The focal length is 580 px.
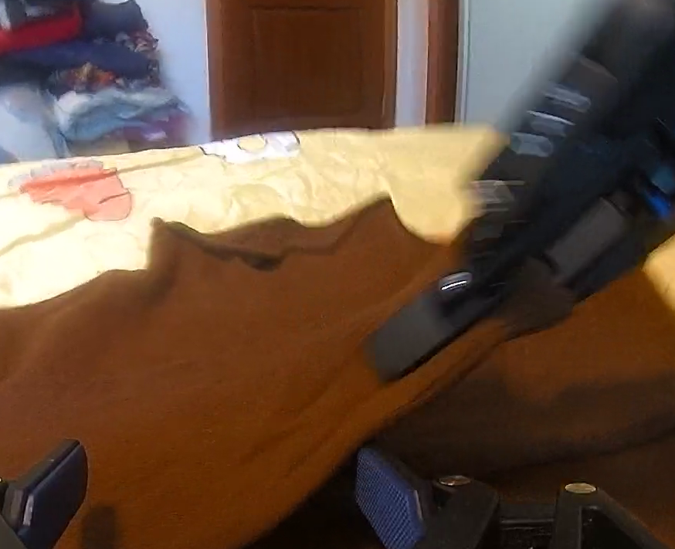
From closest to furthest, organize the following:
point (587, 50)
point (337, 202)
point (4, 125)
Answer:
1. point (587, 50)
2. point (337, 202)
3. point (4, 125)

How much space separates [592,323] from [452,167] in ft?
0.923

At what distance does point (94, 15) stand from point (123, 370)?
6.047ft

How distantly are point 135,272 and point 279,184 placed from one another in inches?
7.38

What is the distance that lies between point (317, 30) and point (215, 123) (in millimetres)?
611

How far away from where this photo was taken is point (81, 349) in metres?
0.223

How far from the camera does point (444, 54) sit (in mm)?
1421

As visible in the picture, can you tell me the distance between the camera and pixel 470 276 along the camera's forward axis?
143 millimetres

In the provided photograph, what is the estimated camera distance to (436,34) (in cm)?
140.5

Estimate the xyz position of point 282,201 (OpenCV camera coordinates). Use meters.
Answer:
(-0.039, -0.053, 0.416)

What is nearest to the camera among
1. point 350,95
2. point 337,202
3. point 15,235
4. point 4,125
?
point 15,235

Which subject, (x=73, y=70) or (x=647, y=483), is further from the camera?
(x=73, y=70)

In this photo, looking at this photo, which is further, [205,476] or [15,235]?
[15,235]

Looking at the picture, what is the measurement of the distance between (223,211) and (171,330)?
16.2cm

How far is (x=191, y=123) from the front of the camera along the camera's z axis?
2267mm

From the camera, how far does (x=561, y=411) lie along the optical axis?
0.197 metres

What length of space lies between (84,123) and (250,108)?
0.816 m

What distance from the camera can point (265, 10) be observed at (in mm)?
2212

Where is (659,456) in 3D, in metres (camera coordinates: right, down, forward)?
(0.121, 0.062, 0.181)

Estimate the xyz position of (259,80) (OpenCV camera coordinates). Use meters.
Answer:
(-0.300, -0.813, 2.313)

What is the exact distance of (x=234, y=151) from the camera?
0.538 m

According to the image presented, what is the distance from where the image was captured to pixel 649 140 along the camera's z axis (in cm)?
13.6

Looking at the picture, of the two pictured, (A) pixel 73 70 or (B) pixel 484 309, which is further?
(A) pixel 73 70
